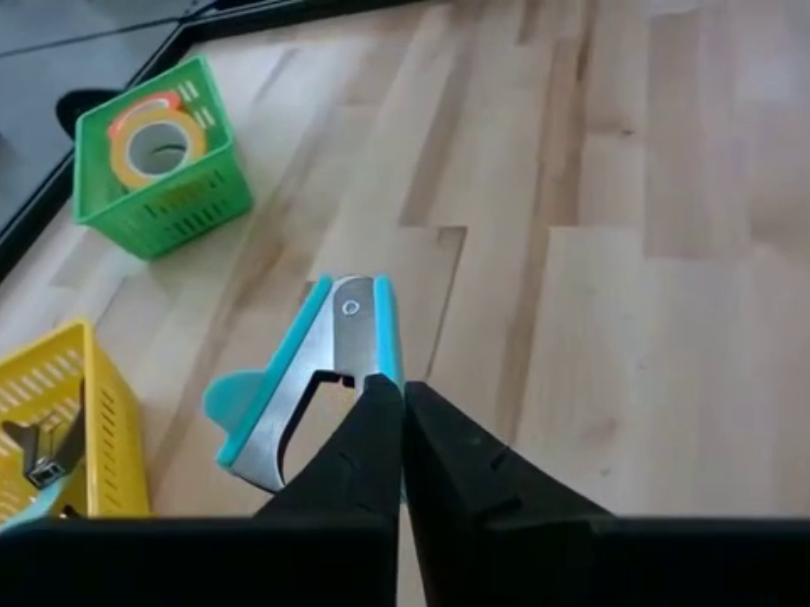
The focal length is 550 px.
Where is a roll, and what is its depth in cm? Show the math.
Location: (161, 140)
Opposite edges: (111, 164), (194, 122)
Span in pixels = √((194 - 111)² + (164 - 122)²) = 93 px
Actual span ≈ 6.6 cm
Depth = focal length · actual span / span in pixels = 550 · 6.6 / 93 = 39.0 cm
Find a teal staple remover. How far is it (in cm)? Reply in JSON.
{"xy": [340, 343], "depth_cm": 13.5}
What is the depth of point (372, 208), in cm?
39.4
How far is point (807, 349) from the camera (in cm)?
24.5
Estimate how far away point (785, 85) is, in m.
0.35
